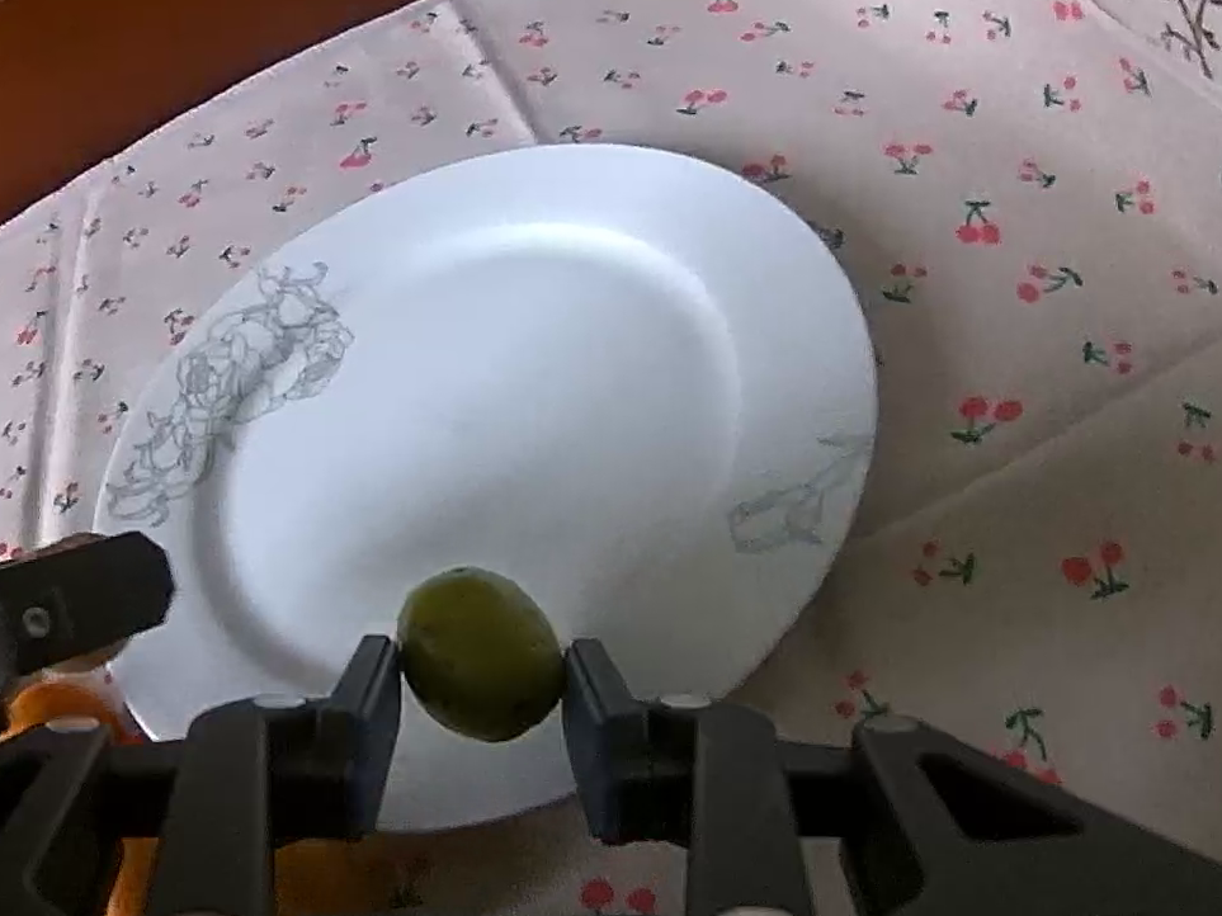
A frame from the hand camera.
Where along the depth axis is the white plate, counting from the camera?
Approx. 230 millimetres
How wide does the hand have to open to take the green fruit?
Approx. 22 millimetres
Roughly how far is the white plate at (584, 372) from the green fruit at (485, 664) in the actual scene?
Approx. 110 millimetres
